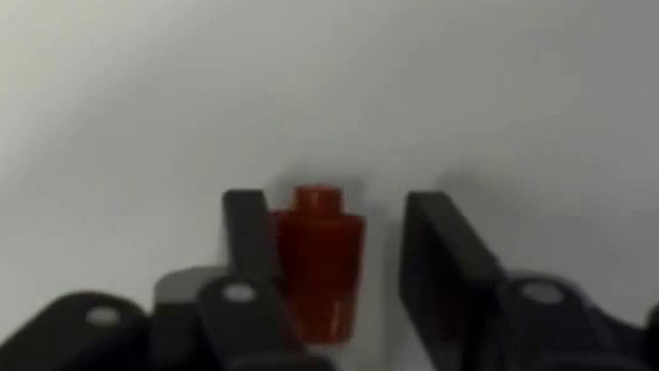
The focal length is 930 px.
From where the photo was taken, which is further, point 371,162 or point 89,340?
point 371,162

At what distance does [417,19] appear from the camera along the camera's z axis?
19.0cm

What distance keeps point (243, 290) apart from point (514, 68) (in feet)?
0.30

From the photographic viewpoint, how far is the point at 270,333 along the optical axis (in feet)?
0.39

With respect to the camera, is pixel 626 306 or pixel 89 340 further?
pixel 626 306

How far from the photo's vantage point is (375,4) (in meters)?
0.19

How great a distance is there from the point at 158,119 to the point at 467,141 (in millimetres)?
62

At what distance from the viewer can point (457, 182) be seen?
0.633ft

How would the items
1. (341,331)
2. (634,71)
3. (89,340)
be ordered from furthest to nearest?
(634,71)
(341,331)
(89,340)

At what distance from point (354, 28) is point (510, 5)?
0.03 metres

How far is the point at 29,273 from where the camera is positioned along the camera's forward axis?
0.18 meters

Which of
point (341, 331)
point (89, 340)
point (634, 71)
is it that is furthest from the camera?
point (634, 71)

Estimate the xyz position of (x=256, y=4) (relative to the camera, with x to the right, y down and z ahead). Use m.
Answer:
(-0.015, -0.036, 0.183)

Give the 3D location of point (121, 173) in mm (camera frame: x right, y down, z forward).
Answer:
(-41, -2, 179)

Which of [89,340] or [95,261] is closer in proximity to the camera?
[89,340]

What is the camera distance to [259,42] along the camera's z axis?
18.3cm

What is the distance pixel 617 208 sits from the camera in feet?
0.66

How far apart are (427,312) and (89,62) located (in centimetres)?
7.9

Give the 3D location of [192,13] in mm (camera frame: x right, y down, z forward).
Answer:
(-27, -34, 180)

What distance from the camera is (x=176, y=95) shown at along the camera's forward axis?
0.18 metres

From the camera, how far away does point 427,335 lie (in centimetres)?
16.2

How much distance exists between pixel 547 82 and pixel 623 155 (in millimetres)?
21

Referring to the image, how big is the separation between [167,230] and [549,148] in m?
0.08
